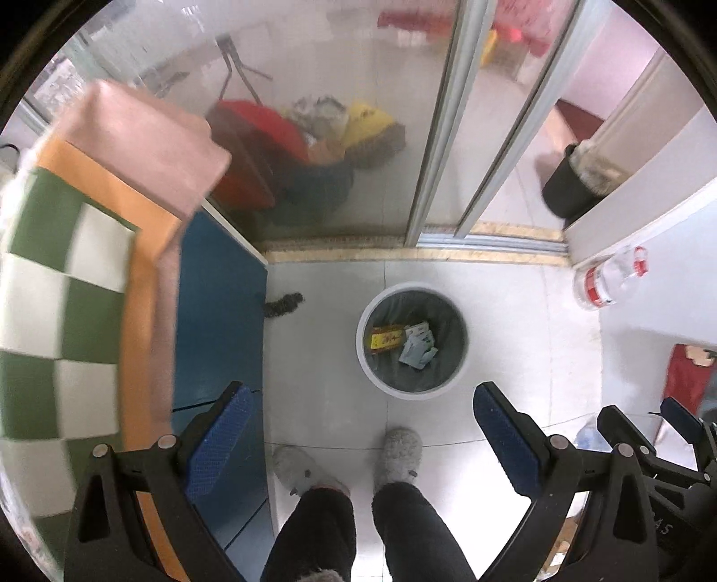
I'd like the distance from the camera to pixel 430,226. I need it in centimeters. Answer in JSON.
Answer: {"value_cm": 86}
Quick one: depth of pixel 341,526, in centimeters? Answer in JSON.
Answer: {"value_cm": 43}
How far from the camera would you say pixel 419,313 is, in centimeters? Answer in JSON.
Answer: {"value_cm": 69}
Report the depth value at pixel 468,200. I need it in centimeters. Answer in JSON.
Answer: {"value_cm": 68}
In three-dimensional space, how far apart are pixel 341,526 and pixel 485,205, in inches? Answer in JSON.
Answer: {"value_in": 34}
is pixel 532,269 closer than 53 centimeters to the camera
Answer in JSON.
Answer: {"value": false}
